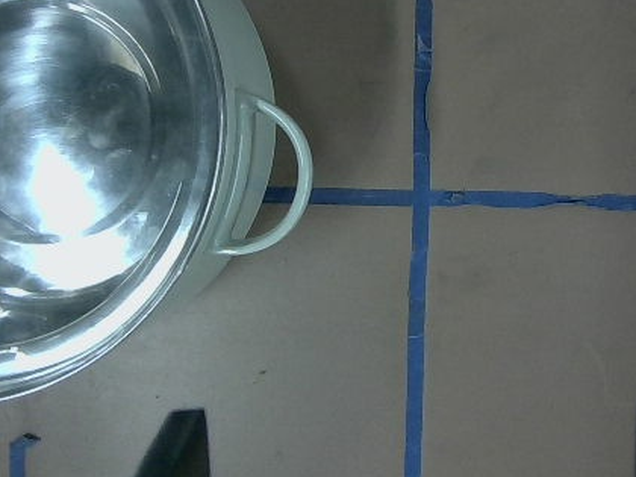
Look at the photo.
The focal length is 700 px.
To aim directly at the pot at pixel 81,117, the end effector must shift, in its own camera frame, up.
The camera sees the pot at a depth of 36.5 centimetres.
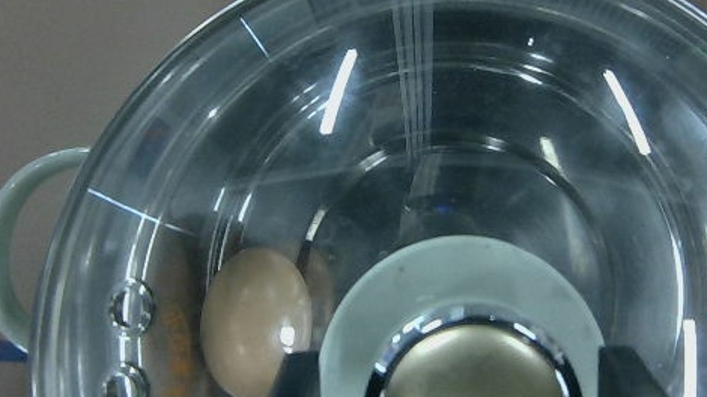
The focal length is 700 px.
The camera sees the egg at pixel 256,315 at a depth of 22.9 centimetres.
